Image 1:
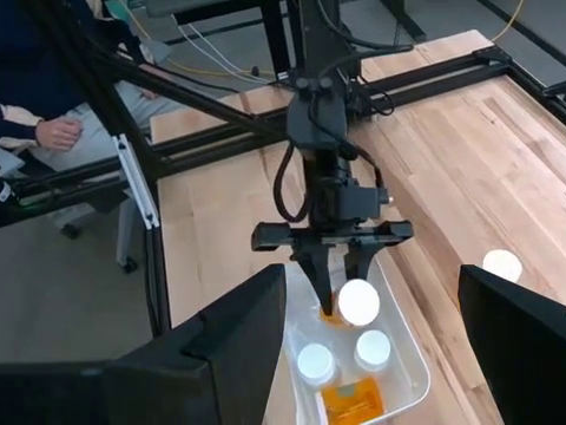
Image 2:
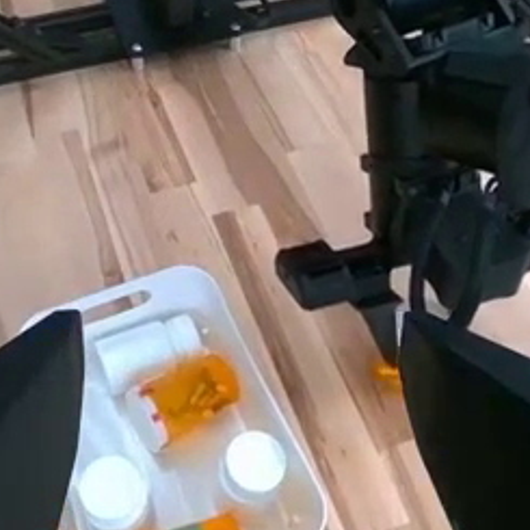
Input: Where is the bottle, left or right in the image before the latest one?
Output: Right
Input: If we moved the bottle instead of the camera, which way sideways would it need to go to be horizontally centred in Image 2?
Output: Right
